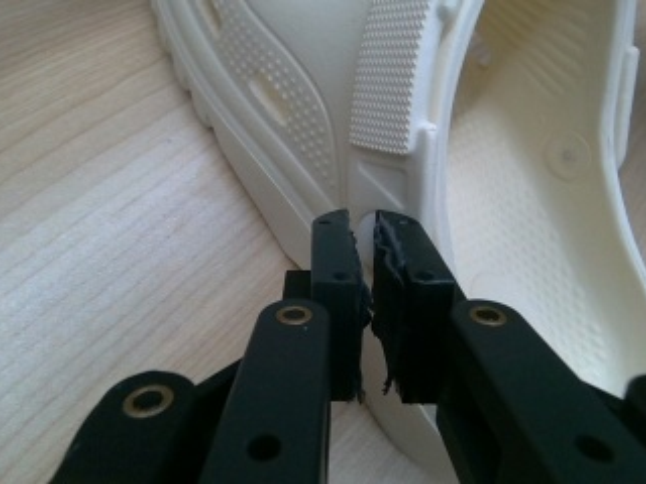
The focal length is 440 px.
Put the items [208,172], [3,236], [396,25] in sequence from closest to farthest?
[396,25] < [3,236] < [208,172]

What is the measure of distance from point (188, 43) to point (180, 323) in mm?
90

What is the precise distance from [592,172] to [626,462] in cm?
14.4

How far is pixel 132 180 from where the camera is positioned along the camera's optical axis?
0.479 ft

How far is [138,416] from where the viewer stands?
0.06m

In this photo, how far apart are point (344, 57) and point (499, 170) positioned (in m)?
0.11

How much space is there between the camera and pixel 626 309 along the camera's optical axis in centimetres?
16.3

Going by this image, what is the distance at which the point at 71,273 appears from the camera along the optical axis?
13.2 centimetres

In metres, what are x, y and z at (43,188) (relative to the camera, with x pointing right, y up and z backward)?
(-0.088, 0.017, -0.137)

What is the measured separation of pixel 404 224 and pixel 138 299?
90 millimetres

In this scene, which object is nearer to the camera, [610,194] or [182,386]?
[182,386]

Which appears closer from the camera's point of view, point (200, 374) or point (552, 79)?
point (200, 374)

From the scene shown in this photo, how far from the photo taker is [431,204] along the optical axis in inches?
3.71

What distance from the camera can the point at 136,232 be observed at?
5.58 inches

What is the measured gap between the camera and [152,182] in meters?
0.15

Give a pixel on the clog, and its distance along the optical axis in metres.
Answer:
(537, 202), 0.175 metres

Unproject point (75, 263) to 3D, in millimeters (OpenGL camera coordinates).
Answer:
(-76, -7, -134)

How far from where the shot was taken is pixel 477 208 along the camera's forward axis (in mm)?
185
